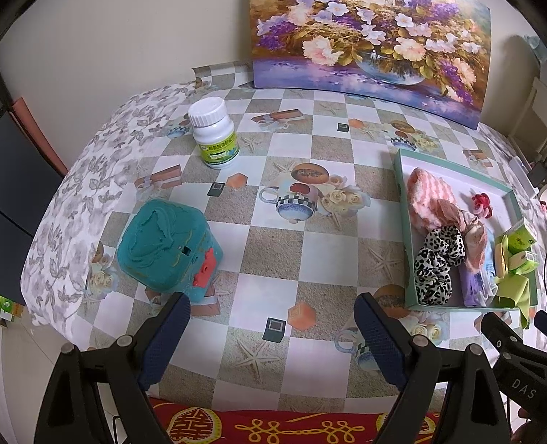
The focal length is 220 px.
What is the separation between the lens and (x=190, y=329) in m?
0.215

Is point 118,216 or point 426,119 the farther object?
point 426,119

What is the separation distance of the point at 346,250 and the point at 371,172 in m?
0.136

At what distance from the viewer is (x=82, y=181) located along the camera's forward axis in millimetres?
371

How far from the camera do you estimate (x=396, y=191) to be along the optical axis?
287 millimetres

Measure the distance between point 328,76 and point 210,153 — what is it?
0.332 m

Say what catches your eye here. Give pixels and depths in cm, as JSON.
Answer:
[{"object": "tray", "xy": [402, 217], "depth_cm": 25.7}, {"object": "white pill bottle", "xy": [215, 137], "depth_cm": 27.5}, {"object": "teal box", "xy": [168, 246], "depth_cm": 17.0}]

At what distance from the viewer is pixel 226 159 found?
1.026 feet

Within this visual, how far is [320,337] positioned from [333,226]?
0.132m

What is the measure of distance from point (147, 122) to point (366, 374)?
2.069ft

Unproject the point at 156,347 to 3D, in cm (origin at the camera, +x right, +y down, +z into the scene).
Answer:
(-4.6, 4.9, 6.9)

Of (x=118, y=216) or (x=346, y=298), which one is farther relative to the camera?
(x=118, y=216)

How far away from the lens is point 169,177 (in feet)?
1.095

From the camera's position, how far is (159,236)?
6.91 inches

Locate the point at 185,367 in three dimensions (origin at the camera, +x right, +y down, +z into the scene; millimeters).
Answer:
(-95, 157, 191)

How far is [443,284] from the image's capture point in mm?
187

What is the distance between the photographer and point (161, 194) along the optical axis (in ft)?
1.039

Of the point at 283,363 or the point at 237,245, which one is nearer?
the point at 283,363
